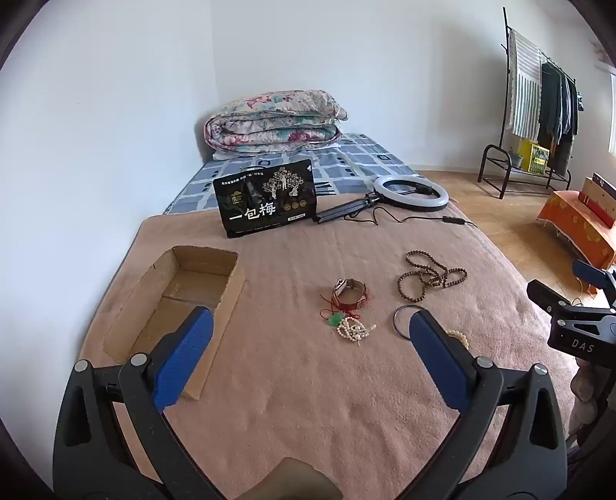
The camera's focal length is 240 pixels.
Depth of the cardboard box @ column 187, row 276 from the viewer?
Answer: 43 cm
Looking at this picture, how long is the black snack bag @ column 255, row 200?
Answer: 23 cm
